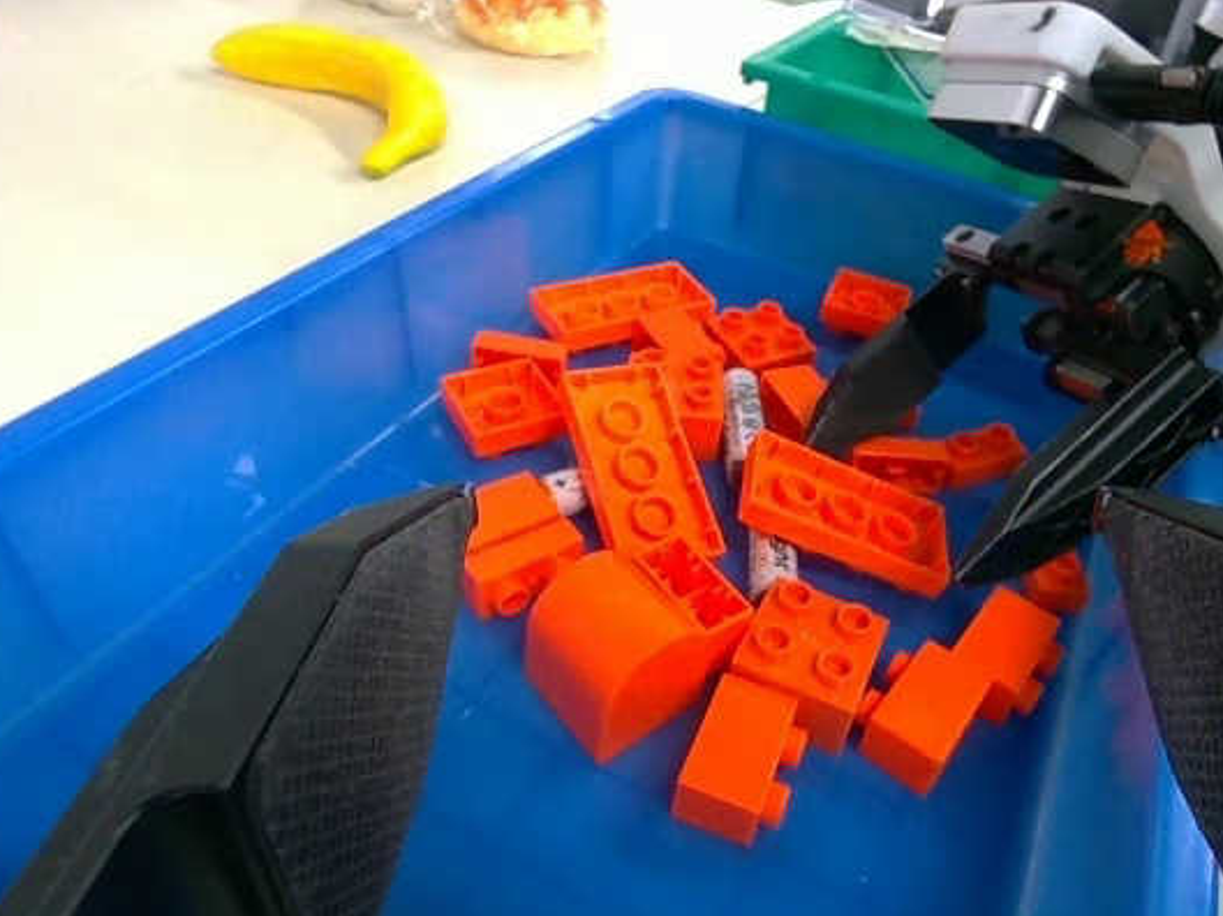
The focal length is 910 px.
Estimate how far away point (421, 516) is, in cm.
9.0
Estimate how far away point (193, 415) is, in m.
0.209
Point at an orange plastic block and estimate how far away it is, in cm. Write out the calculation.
Pixel: (729, 789)
Edges: (717, 833), (772, 690)
Size in the image = √((772 − 717)² + (833 − 690)²) = 153 px
True size ≈ 3.2 cm
Distance = focal length × true size ÷ size in the image = 910 × 3.2 ÷ 153 = 19.0 cm
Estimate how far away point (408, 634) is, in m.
0.082
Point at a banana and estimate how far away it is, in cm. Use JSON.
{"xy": [306, 58], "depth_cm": 46.5}
